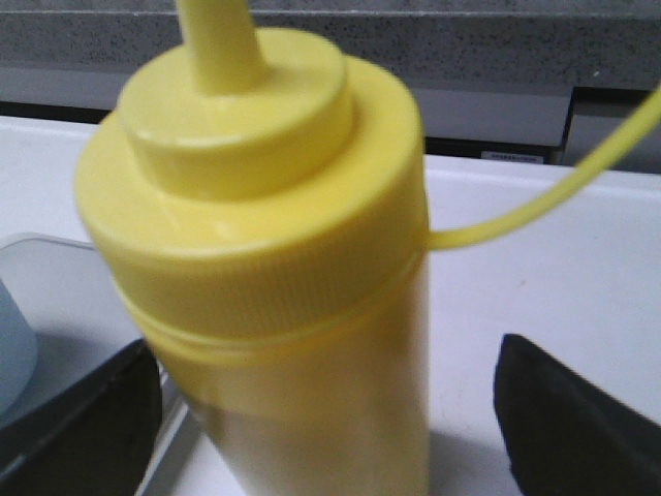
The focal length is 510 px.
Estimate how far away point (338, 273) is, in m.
0.076
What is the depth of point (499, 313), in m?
0.250
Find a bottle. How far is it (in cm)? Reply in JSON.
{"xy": [251, 198], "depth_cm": 7.4}
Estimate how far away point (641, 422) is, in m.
0.079
